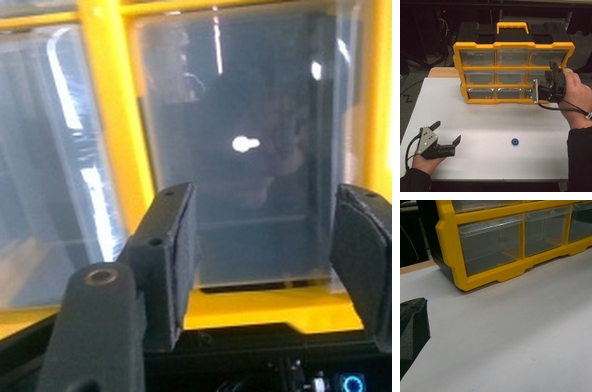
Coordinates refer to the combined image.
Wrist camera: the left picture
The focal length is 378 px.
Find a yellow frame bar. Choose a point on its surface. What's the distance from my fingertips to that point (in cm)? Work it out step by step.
Where the fingertips would meet: at (264, 233), depth ≈ 11.2 cm
Yellow frame bar: at (110, 127), depth ≈ 13.6 cm
Forward = object depth − fingertip depth = 13.6 − 11.2 = 2.4 cm
Right of the fingertips ≈ -5.4 cm
Down from the fingertips ≈ -3.7 cm
Total distance = √(forward² + right² + down²) = √(2.4² + (-5.4)² + (-3.7)²) = 7.0 cm
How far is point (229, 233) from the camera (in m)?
0.17
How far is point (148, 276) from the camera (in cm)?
7.9
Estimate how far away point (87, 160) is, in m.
0.14
